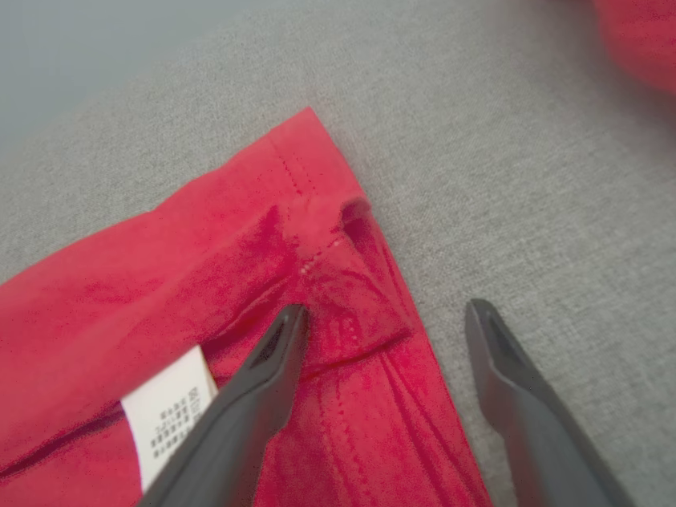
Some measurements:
The depth gap between the point at (239, 440) and the farther point at (523, 18) is 7.5 cm.
Relative to the camera, the point at (504, 224) sits at a depth of 10.5 cm.
The direct distance between the point at (523, 18) and the point at (410, 48) works out to 4.3 cm.
Looking through the camera, the point at (136, 99) is about 24.6 cm away.
The distance of the point at (426, 498) from the point at (504, 224) is about 7.1 cm.
From the camera, the point at (410, 48) is more distant than the point at (426, 498) by 8.5 cm.
The point at (289, 53) has a depth from the camera of 19.9 cm.
